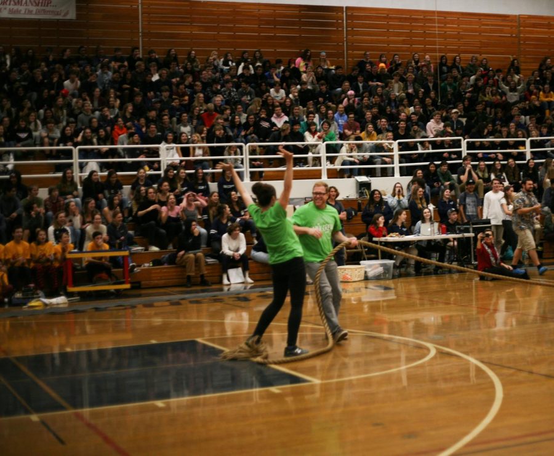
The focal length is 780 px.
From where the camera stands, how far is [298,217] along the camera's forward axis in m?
8.60

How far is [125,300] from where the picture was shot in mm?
13320

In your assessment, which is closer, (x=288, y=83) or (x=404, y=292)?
(x=404, y=292)

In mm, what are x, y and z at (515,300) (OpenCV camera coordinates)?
(3631, 1101, 11828)

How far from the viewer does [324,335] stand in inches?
364

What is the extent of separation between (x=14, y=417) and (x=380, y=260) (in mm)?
10206

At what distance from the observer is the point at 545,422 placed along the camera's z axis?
18.0ft

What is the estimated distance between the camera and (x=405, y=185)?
19.0 metres

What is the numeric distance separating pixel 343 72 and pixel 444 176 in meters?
7.87

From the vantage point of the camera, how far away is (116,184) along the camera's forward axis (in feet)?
53.3

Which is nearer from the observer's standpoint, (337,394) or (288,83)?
(337,394)

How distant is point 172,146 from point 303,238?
9105 millimetres

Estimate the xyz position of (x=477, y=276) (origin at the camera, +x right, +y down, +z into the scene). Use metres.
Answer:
(3.93, 0.96, 15.19)

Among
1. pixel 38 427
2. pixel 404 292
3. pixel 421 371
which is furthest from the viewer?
pixel 404 292

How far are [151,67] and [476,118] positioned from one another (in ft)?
29.9

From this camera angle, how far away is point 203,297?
13297 millimetres

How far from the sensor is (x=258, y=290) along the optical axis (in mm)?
13961

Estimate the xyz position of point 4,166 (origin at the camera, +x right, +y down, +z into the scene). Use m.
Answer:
(-5.67, -1.27, 16.17)

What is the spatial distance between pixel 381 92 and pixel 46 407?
1705 centimetres

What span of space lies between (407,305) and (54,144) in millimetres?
9457

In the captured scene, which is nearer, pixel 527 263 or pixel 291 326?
pixel 291 326

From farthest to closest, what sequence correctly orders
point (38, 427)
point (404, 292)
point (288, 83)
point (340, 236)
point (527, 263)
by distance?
1. point (288, 83)
2. point (527, 263)
3. point (404, 292)
4. point (340, 236)
5. point (38, 427)

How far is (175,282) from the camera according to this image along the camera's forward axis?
15203 mm
